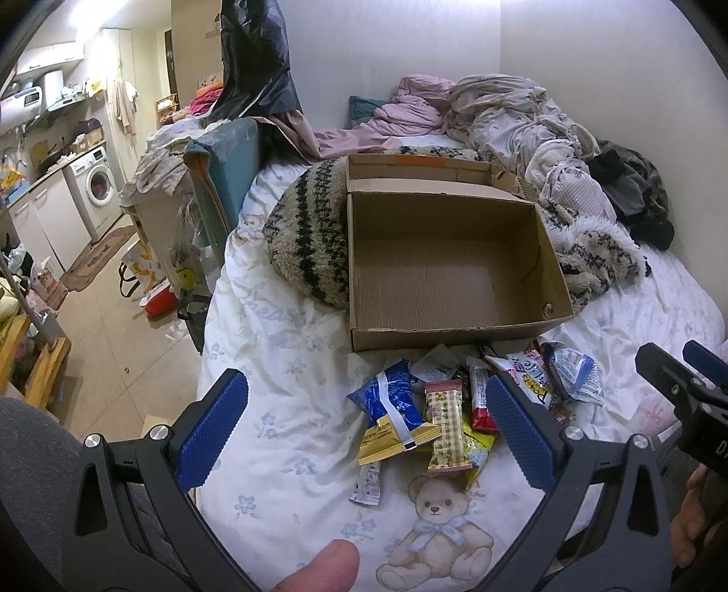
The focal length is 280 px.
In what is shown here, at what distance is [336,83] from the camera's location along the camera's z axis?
1.334 meters

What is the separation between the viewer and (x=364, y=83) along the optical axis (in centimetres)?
135.2

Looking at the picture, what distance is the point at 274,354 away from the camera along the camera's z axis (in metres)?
0.339

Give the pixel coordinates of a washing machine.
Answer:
(96, 191)

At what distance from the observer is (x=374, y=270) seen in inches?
16.28

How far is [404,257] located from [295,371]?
0.231m

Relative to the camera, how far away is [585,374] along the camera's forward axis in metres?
0.249

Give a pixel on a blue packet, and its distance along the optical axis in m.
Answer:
(394, 399), 0.258 m

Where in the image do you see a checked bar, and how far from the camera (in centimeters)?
(445, 426), 23.1 centimeters

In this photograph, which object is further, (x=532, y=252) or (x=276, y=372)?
(x=532, y=252)

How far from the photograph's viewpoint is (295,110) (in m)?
0.833

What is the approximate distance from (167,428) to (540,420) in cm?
11.7

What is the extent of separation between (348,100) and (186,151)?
136.1 cm

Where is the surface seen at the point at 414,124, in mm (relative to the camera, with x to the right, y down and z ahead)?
(264, -917, 1326)

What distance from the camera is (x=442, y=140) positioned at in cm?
127.0

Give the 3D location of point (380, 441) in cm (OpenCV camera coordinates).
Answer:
(1.3, 13.4, 22.6)

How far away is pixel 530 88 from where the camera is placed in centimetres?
89.9

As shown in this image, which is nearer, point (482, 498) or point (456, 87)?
point (482, 498)

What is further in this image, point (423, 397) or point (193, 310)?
point (193, 310)

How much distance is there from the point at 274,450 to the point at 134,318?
123.2 cm
